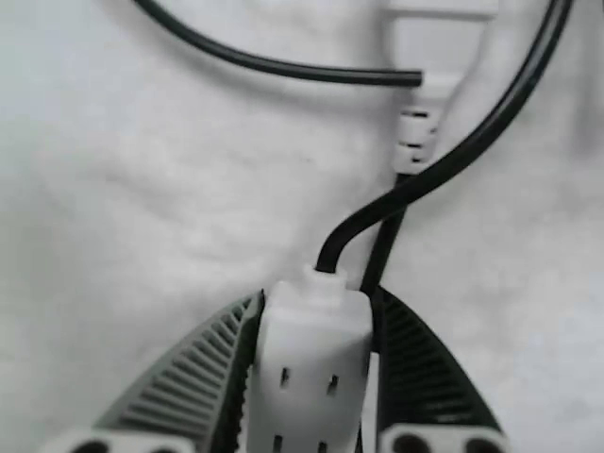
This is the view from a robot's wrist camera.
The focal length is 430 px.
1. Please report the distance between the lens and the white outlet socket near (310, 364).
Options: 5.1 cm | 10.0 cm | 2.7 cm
10.0 cm
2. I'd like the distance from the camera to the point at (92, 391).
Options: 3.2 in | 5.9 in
5.9 in
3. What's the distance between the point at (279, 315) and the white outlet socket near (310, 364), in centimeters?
1.3 cm
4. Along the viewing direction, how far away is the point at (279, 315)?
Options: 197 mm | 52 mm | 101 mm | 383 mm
101 mm
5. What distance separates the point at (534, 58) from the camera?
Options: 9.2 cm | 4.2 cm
9.2 cm
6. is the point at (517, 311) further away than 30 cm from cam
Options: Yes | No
No
